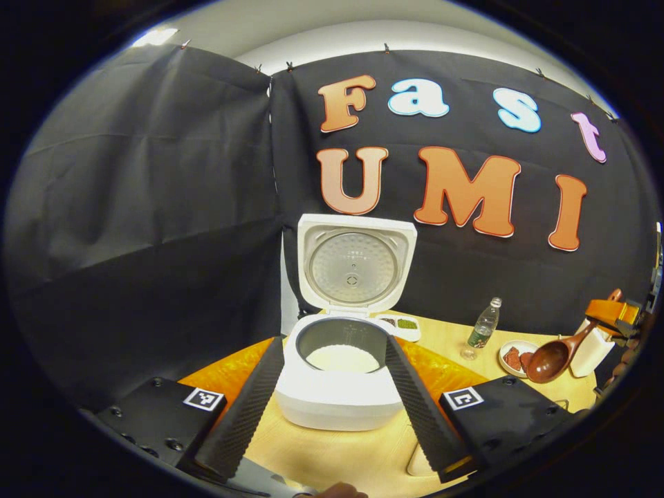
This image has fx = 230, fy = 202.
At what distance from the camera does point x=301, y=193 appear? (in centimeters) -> 101.0
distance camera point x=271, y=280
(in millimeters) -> 1119
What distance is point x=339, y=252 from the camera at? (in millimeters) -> 462
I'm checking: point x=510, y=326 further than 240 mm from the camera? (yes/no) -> Yes.
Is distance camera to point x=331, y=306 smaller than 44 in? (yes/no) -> Yes.
